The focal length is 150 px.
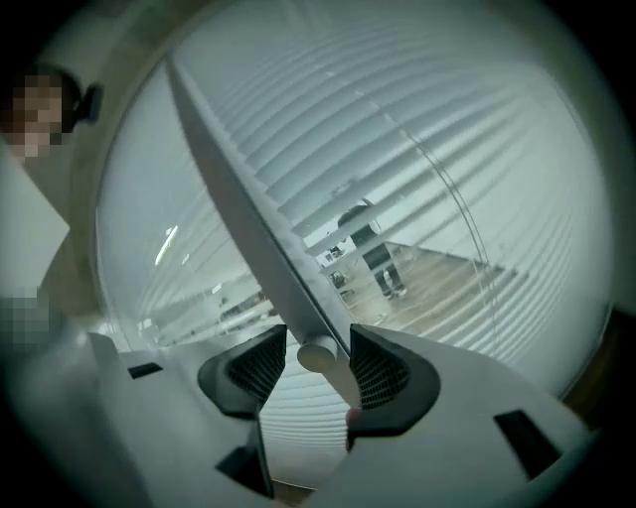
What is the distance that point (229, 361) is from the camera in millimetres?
49

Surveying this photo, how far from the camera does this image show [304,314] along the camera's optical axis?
10.2 centimetres

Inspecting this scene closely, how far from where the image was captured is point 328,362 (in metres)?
0.087

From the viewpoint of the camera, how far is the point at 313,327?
10.1 centimetres

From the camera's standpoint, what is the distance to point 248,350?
0.197 ft

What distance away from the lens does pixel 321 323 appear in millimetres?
100

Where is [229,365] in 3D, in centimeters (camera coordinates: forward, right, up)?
(4.8, -3.6, -4.7)

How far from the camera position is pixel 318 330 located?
0.328 ft

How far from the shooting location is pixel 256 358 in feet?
0.208

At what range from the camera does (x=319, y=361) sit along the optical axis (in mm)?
88

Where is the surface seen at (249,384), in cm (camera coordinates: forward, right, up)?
(5.7, -3.3, -6.7)

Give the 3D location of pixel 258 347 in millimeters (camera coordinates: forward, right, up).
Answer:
(65, -29, -49)
